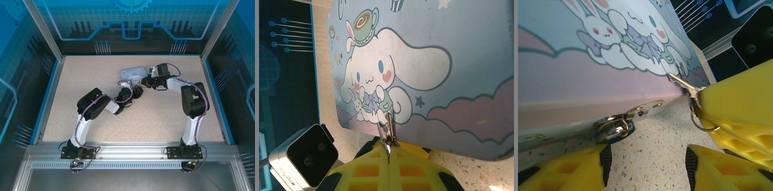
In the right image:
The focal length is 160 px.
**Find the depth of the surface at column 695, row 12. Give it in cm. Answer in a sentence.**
The range from the camera to the surface at column 695, row 12 is 47.3 cm.

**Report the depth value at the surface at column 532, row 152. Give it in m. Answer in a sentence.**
The z-distance from the camera to the surface at column 532, row 152 is 0.083 m.

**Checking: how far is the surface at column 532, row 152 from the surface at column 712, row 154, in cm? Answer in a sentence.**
The Euclidean distance from the surface at column 532, row 152 to the surface at column 712, row 154 measures 9.4 cm.

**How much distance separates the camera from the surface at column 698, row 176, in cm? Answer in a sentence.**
Looking through the camera, the surface at column 698, row 176 is about 7.2 cm away.

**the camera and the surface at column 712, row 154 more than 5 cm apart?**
yes

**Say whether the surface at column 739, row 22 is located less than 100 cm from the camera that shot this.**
yes

